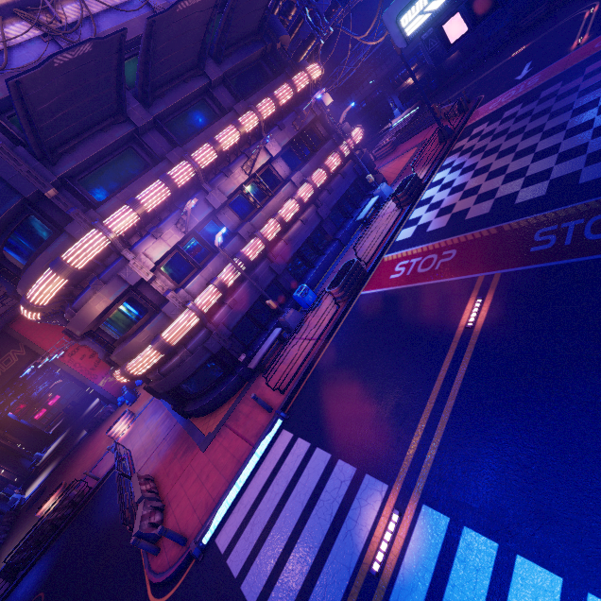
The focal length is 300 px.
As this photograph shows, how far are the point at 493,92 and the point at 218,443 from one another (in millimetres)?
29621

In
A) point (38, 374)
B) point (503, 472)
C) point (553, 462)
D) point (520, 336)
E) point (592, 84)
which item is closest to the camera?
point (553, 462)

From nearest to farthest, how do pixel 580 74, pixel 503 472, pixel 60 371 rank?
pixel 503 472 < pixel 580 74 < pixel 60 371

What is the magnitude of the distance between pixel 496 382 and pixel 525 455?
1.69 metres

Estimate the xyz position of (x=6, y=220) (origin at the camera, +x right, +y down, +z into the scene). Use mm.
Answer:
(-11157, -3028, 11451)

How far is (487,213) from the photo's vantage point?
1197 centimetres

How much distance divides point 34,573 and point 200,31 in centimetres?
2915

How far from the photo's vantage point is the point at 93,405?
4496 centimetres

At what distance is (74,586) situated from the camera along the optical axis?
42.8ft

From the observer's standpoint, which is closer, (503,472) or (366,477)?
(503,472)

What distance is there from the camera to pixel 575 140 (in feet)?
37.6

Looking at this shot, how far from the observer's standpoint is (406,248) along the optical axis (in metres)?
14.3

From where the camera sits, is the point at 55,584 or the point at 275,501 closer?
the point at 275,501

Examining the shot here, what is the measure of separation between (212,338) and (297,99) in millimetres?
15483

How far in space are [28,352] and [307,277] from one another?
30635mm

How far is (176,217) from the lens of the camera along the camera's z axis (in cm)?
1420

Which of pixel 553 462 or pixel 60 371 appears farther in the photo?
pixel 60 371

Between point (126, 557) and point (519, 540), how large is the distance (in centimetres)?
1407

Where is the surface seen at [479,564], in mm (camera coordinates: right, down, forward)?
(2954, 4356, 5003)

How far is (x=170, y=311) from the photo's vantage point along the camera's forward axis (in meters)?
13.5

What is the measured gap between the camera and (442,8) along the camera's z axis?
642 centimetres

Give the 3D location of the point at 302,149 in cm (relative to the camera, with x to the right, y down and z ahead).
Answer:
(15, -979, 1959)

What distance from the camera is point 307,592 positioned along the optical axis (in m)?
6.50
